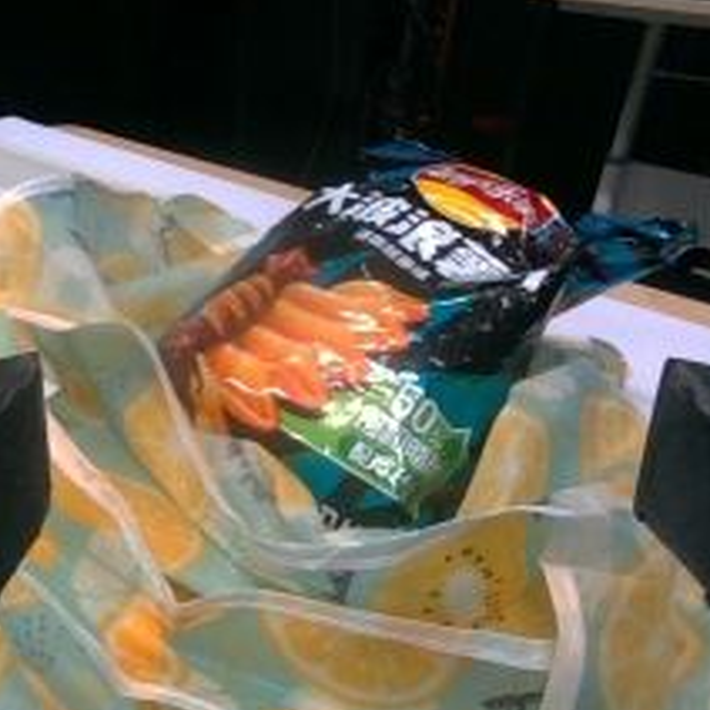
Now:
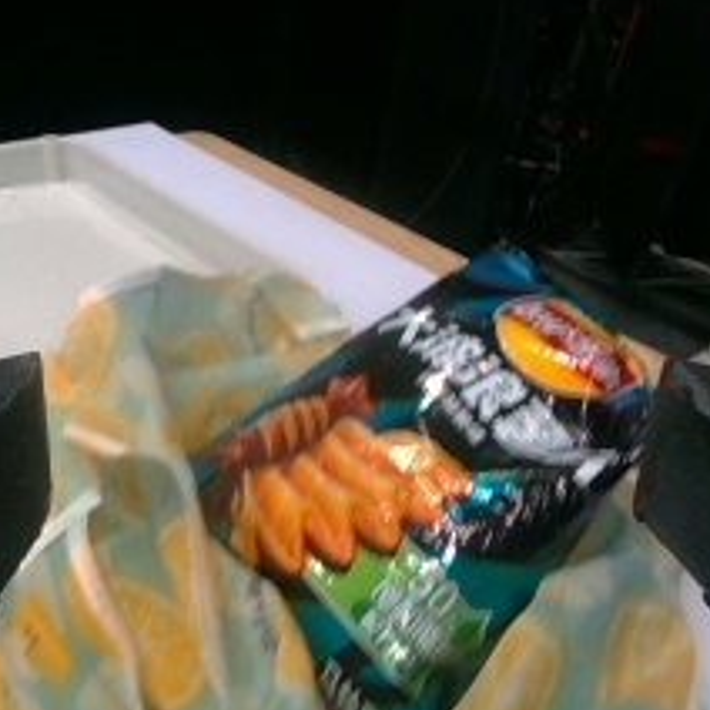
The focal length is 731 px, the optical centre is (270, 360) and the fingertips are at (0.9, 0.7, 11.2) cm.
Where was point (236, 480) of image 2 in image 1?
[189, 366]
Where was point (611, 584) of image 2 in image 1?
[572, 383]
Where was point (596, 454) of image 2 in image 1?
[534, 271]
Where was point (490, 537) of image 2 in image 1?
[458, 350]
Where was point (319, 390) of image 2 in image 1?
[257, 269]
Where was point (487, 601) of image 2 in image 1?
[464, 419]
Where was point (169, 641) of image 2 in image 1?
[155, 516]
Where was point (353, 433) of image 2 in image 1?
[302, 294]
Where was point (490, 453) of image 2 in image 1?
[438, 286]
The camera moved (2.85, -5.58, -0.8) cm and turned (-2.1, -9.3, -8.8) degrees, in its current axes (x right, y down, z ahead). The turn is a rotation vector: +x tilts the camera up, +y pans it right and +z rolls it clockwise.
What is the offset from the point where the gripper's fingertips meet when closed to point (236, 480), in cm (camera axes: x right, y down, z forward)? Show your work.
In image 1: (189, 366)
Lens distortion: small
With the camera's turn undone = (189, 366) rotated by (2.1, 9.3, 8.8) degrees = (310, 336)
Parallax in y = 336 - 480 = -144 px
Pixels from centre = 336 - 360 = -24 px
Depth = (focal length · move down - pixels from centre · move ahead) / parallax = (731 · (-5.58) - (-24) · (-0.8)) / (-144) = (-4078.98 - 19.2) / (-144) = -4098.18 / (-144) = 28.5 cm
Right of the camera = (x - centre x) · depth / focal length = (236 - 270) · 28.5 / 731 = -1.3 cm
Down from the camera = (y - centre y) · depth / focal length = (480 - 360) · 28.5 / 731 = 4.7 cm
From the fingertips = (right, down, depth) - fingertips = (-1.3, 4.7, 28.5) - (0.9, 0.7, 11.2) = (-2.2, 4.0, 17.3) cm
Between the fingers? no
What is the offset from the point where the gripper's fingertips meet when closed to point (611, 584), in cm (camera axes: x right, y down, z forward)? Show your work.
In image 1: (572, 383)
Lens distortion: small
With the camera's turn undone = (572, 383) rotated by (2.1, 9.3, 8.8) degrees = (715, 416)
Parallax in y = 416 - 584 = -168 px
Pixels from centre = 416 - 360 = 56 px
Depth = (focal length · move down - pixels from centre · move ahead) / parallax = (731 · (-5.58) - 56 · (-0.8)) / (-168) = (-4078.98 - (-44.8)) / (-168) = -4034.18 / (-168) = 24.0 cm
Right of the camera = (x - centre x) · depth / focal length = (611 - 270) · 24.0 / 731 = 11.2 cm
Down from the camera = (y - centre y) · depth / focal length = (584 - 360) · 24.0 / 731 = 7.4 cm
From the fingertips = (right, down, depth) - fingertips = (11.2, 7.4, 24.0) - (0.9, 0.7, 11.2) = (10.3, 6.7, 12.8) cm
Between the fingers? no
